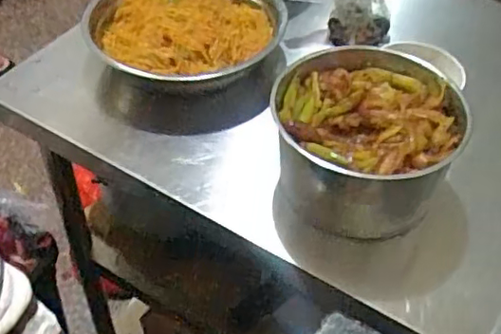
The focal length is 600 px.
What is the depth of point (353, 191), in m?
0.577
